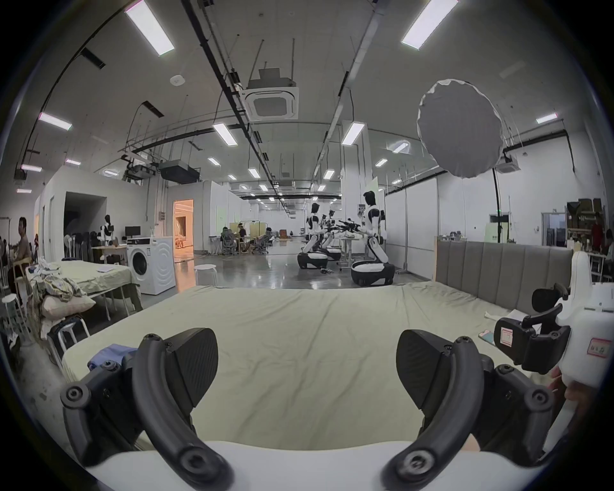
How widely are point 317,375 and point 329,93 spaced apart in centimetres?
653.5

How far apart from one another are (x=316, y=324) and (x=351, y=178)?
255.50 inches

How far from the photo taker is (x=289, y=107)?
2795 millimetres

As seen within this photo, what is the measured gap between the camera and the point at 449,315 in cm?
66.0

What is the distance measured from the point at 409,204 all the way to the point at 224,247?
646.5cm

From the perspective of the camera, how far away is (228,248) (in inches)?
267.41

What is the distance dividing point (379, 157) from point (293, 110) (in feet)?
21.703

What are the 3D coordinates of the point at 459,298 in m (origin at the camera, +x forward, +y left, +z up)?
(0.828, -0.929, -0.317)

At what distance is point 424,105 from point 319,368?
190.5 centimetres

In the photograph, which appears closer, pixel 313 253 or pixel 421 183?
pixel 421 183

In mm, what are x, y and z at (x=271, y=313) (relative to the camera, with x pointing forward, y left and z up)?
(840, 172, -329)

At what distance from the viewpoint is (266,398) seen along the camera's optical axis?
0.323 meters

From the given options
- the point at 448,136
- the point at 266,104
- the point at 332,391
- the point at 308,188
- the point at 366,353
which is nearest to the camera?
the point at 332,391

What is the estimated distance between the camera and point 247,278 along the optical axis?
359.0 cm

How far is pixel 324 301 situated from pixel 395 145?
8653 mm

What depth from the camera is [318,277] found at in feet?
11.844

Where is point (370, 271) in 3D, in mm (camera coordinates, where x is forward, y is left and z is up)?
(2703, -992, -399)

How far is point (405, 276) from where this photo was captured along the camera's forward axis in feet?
10.461

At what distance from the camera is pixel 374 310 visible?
0.847 meters

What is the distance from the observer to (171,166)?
4.904 m

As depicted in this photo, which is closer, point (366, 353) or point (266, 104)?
point (366, 353)

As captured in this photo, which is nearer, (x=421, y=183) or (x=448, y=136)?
(x=448, y=136)

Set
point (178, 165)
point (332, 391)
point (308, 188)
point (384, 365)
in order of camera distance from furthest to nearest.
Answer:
point (308, 188) → point (178, 165) → point (384, 365) → point (332, 391)
